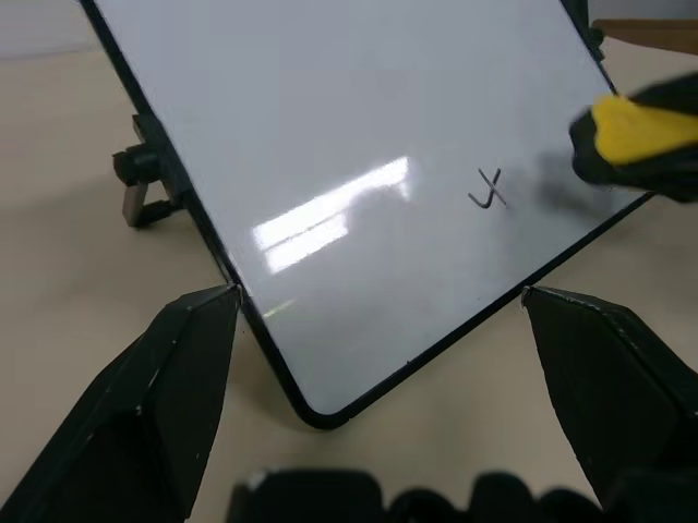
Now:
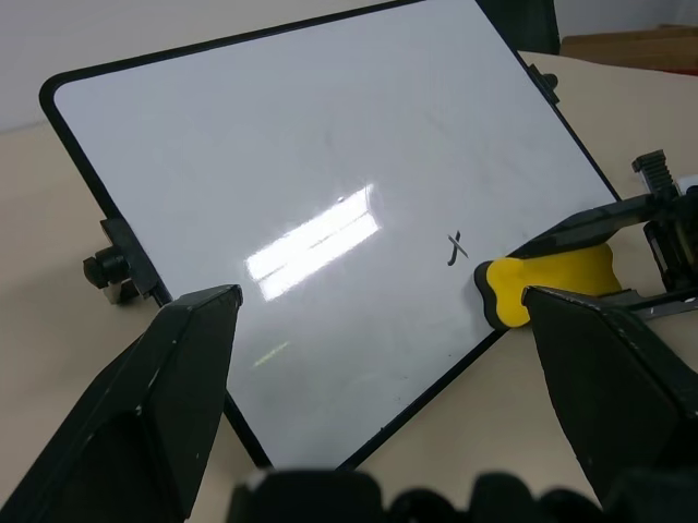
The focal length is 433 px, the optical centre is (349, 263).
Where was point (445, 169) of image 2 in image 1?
[486, 112]
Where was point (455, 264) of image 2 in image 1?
[490, 207]
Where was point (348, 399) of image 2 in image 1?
[376, 329]
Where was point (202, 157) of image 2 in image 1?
[241, 66]
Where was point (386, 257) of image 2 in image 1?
[422, 192]
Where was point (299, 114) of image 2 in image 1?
[342, 36]
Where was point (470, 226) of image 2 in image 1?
[507, 172]
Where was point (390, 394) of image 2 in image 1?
[419, 330]
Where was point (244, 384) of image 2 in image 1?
[272, 301]
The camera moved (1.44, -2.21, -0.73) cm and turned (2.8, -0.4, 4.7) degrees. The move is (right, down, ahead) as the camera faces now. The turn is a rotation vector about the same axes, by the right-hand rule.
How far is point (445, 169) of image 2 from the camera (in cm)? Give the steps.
Match in image 1: (486, 112)
Lens distortion: small
Without the rotation = (486, 112) rotated by (-2.8, 0.4, -4.7) degrees = (475, 124)
Shift in y = 124 - 169 = -45 px
Pixels from centre = 124 - 263 = -139 px
Depth = (focal length * move down - pixels from centre * move ahead) / shift = (433 * (-2.21) - (-139) * (-0.73)) / (-45) = (-956.93 - 101.47) / (-45) = -1058.4 / (-45) = 23.5 cm
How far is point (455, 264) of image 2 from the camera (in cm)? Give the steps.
Match in image 1: (490, 207)
Lens distortion: small
Without the rotation = (490, 207) rotated by (-2.8, 0.4, -4.7) degrees = (488, 217)
Shift in y = 217 - 264 = -47 px
Pixels from centre = 217 - 263 = -46 px
Depth = (focal length * move down - pixels from centre * move ahead) / shift = (433 * (-2.21) - (-46) * (-0.73)) / (-47) = (-956.93 - 33.58) / (-47) = -990.51 / (-47) = 21.1 cm
